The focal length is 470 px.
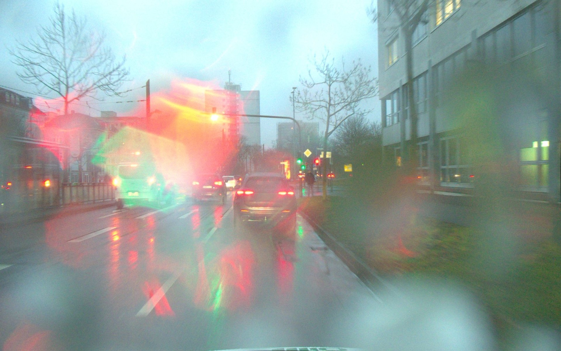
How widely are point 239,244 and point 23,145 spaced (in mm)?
11525

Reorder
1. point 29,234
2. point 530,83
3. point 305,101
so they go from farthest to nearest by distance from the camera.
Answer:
point 305,101 > point 530,83 > point 29,234

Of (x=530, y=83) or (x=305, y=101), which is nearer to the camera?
(x=530, y=83)

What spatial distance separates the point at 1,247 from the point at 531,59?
17.0m

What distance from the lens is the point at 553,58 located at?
1527 cm

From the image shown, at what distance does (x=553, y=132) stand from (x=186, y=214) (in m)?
13.2

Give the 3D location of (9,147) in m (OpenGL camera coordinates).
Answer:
(-8.81, 0.77, -15.09)

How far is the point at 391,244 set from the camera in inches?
344

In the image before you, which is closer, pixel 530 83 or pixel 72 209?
pixel 530 83

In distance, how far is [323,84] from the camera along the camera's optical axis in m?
22.6

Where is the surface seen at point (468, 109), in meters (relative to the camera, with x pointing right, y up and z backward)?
(8.51, 2.80, -21.90)

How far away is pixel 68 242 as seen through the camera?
432 inches

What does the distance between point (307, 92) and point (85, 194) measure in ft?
37.4

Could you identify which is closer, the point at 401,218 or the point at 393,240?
the point at 393,240

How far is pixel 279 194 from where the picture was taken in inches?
515

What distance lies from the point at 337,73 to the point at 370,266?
56.1 ft

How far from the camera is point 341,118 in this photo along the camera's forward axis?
77.0 ft

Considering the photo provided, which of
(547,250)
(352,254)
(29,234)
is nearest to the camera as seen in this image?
(547,250)

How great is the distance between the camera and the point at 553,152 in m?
15.3

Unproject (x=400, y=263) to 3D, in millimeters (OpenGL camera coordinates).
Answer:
(1778, -1332, -7284)

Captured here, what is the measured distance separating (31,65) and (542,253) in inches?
852

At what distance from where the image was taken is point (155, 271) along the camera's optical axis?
7620mm

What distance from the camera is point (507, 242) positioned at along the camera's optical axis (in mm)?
7294
